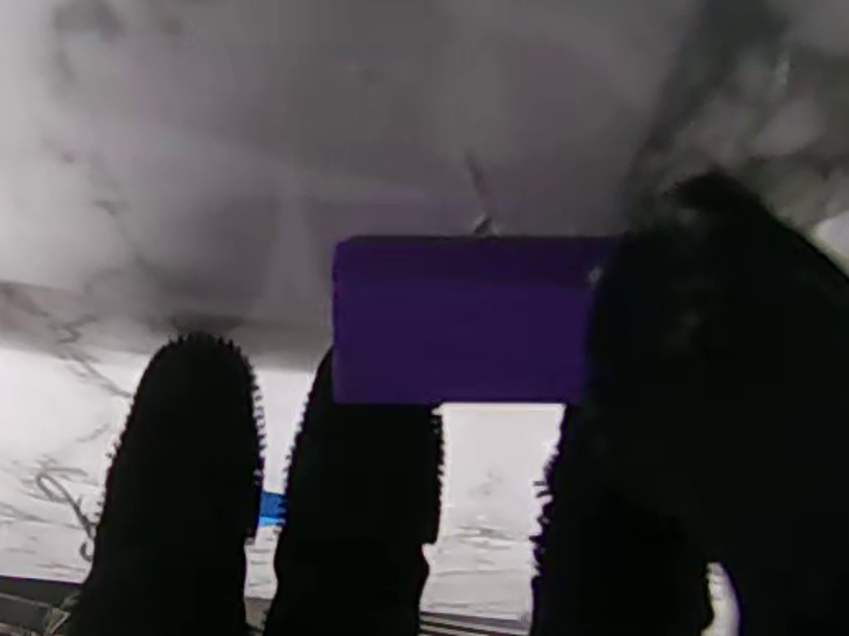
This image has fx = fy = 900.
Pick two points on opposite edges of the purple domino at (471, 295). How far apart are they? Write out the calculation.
Real span ~ 1.9 cm
Edge pixels: (471, 238), (471, 402)
Span in pixels = 402 - 238 = 164 px
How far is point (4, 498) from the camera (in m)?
0.264
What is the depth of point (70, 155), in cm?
8.6
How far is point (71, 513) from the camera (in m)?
0.283
